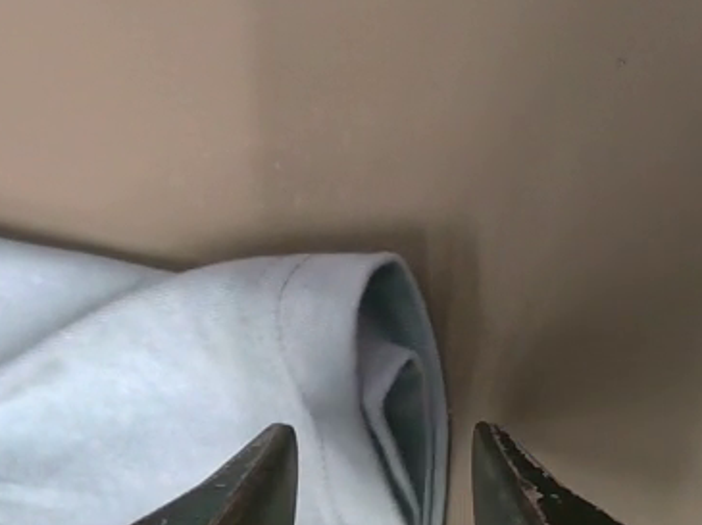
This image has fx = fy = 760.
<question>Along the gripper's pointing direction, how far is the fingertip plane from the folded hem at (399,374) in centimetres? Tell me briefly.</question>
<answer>Approx. 1.0 centimetres.</answer>
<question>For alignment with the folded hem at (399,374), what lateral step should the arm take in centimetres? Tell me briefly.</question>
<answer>Approximately 0.3 centimetres to the right.</answer>
